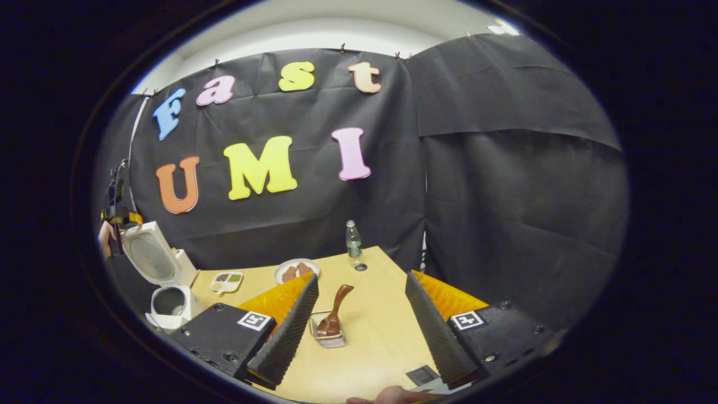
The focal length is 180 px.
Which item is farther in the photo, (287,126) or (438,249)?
(438,249)

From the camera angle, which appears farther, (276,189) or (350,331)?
(276,189)

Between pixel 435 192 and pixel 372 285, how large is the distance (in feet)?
2.314

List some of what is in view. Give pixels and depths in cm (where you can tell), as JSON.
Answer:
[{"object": "pale wooden table", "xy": [370, 336], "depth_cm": 36.3}, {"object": "small white sectioned dish", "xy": [225, 281], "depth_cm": 56.8}, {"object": "clear plastic bottle", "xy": [353, 240]}, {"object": "small wire-mesh chopstick holder", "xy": [329, 340]}, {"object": "dark brown wooden spoon", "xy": [334, 311], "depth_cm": 37.6}]

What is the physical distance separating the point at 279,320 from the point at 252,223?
85.4 centimetres

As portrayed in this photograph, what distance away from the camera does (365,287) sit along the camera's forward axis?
0.592 meters

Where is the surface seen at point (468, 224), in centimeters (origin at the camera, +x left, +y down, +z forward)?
(-55.5, 10.5, 80.3)

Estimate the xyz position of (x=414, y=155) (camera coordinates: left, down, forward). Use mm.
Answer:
(-330, -349, 1026)

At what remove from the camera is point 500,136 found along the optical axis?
56.3 cm

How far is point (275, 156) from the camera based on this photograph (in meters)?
0.790

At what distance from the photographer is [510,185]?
56.7cm

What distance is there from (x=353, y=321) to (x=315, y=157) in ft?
2.672

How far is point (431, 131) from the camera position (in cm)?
93.5

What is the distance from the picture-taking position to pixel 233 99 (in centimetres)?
61.3

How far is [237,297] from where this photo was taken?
495 mm

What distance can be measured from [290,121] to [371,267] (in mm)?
890

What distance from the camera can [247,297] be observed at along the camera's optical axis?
1.662 feet

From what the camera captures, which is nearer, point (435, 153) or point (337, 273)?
point (337, 273)
